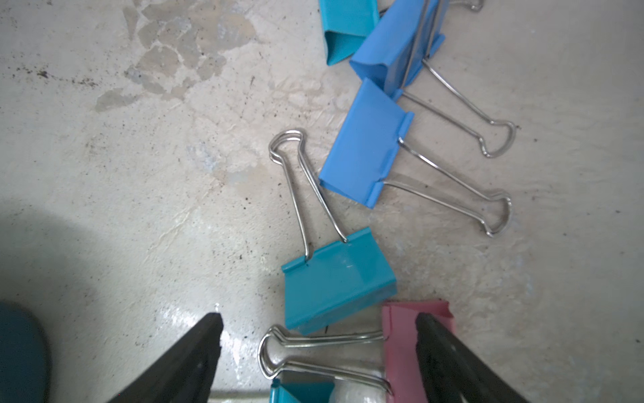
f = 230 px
The Euclidean distance from the gripper fingertips to the blue clip at (x=340, y=279) is two centimetres.
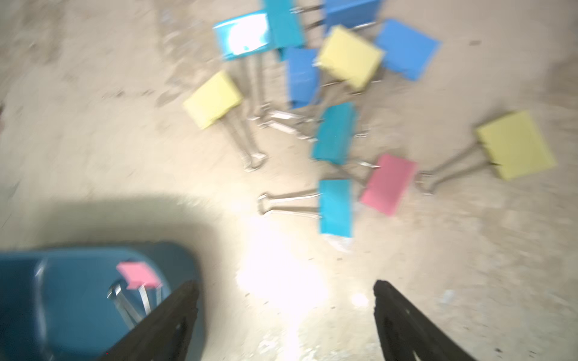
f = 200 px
The Euclidean distance from the gripper fingertips to the yellow clip at (x=217, y=95) is nineteen centimetres.
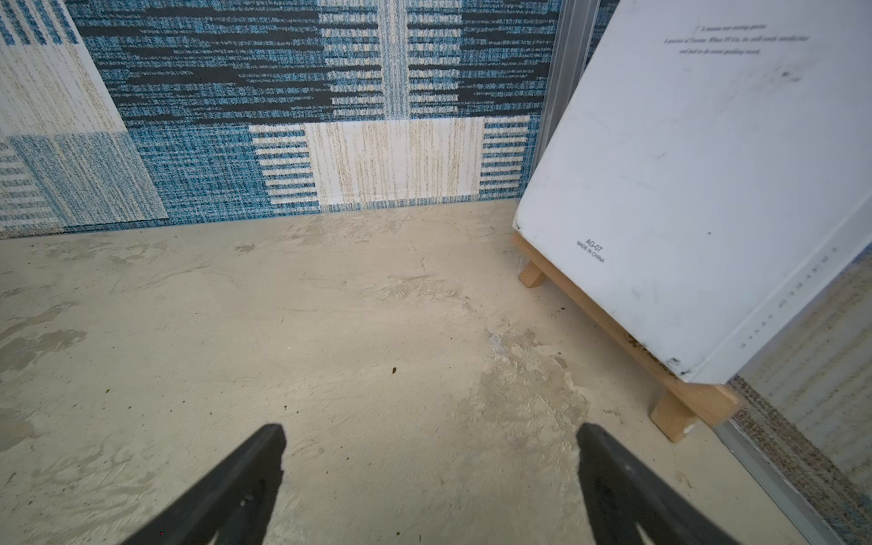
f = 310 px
The Euclidean distance from the gripper fingertips to the pale wooden stand at (x=688, y=403) is seventeen centimetres.
